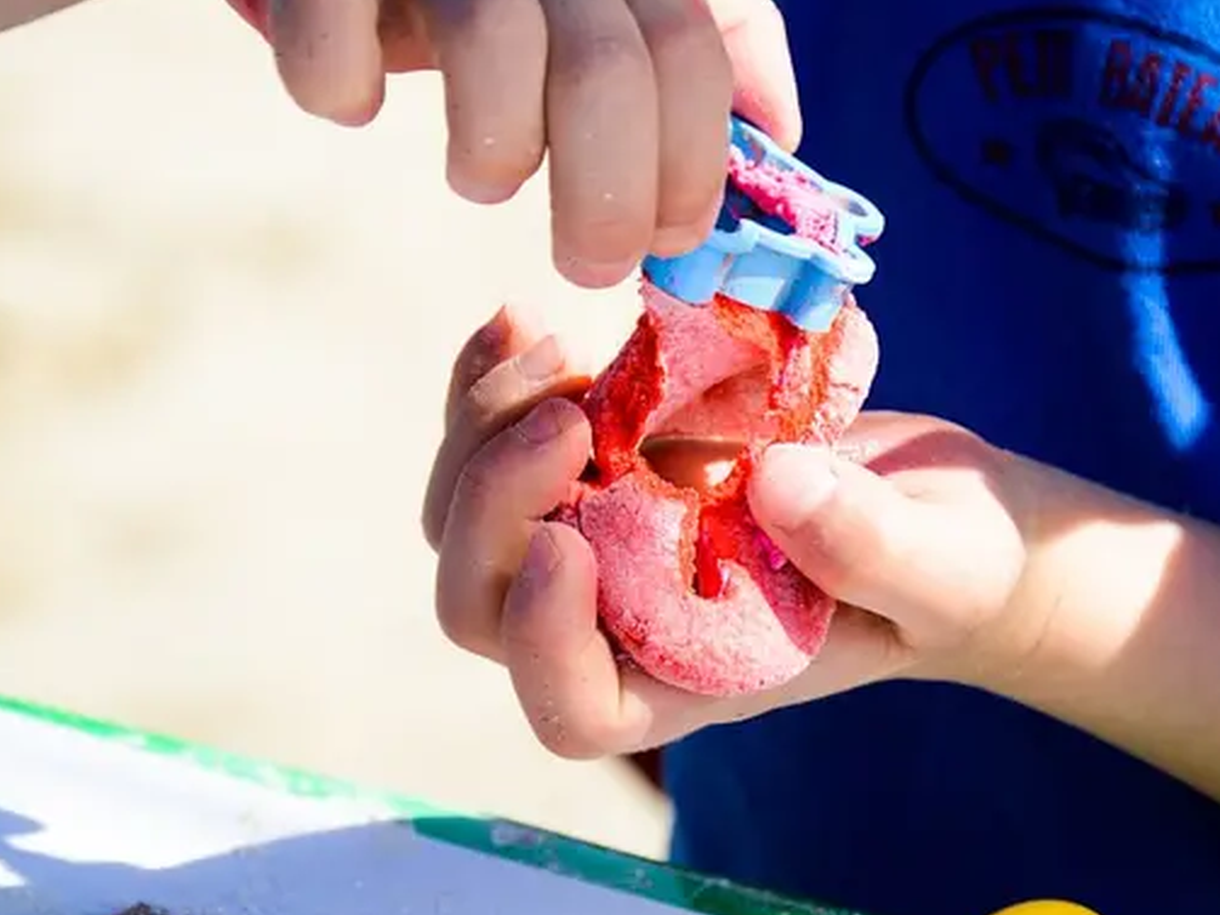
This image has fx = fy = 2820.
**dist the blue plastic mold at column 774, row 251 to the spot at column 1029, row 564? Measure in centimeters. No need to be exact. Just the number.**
11

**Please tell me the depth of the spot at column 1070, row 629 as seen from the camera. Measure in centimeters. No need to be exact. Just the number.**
58

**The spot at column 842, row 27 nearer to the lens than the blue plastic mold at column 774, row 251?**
No

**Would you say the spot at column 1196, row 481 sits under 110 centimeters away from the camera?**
Yes

